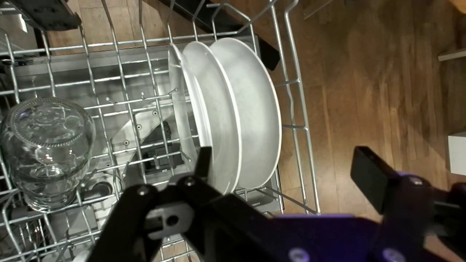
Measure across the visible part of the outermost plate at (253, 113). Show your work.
True size ≈ 17.1 cm
Edges: (237, 39), (265, 184)
Apparent size = √((265 − 237)² + (184 − 39)²) = 148 px
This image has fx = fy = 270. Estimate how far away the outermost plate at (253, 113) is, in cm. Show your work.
Depth = focal length × true size / apparent size = 270 × 17.1 / 148 = 31.2 cm
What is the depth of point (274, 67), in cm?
102.5
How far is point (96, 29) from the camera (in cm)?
90.1
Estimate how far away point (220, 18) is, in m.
0.96
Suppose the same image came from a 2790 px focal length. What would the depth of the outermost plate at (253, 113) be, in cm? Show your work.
Depth = focal length × true size / apparent size = 2790 × 17.1 / 148 = 322.4 cm
